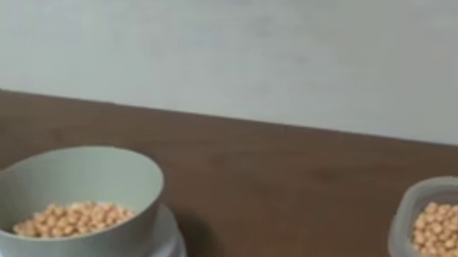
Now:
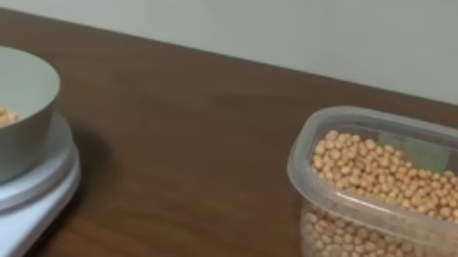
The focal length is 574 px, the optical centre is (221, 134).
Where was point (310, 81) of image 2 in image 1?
[404, 147]
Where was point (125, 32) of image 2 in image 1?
[217, 114]
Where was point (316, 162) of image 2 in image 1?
[417, 238]
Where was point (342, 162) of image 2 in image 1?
[445, 236]
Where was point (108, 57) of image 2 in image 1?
[203, 141]
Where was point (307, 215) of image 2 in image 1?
out of view
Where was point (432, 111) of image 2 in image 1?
out of view
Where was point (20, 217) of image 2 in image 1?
out of view
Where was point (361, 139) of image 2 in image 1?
out of view
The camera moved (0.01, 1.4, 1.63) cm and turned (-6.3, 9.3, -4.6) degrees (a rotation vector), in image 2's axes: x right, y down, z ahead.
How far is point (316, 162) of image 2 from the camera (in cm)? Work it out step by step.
Match in image 1: (417, 238)
Lens distortion: small
Corrected for the turn = (417, 238) rotated by (6.3, -9.3, 4.6) degrees = (310, 182)
Parallax in y = 182 - 162 = 20 px
Pixels from centre = 182 - 134 = 48 px
Depth = (focal length * move down - pixels from centre * move ahead) / parallax = (574 * 1.4 - 48 * 1.63) / 20 = (803.6 - 78.24) / 20 = 725.36 / 20 = 36.3 cm
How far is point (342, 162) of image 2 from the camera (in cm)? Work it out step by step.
Match in image 1: (445, 236)
Lens distortion: small
Corrected for the turn = (445, 236) rotated by (6.3, -9.3, 4.6) degrees = (335, 182)
Parallax in y = 182 - 162 = 20 px
Pixels from centre = 182 - 134 = 48 px
Depth = (focal length * move down - pixels from centre * move ahead) / parallax = (574 * 1.4 - 48 * 1.63) / 20 = (803.6 - 78.24) / 20 = 725.36 / 20 = 36.3 cm
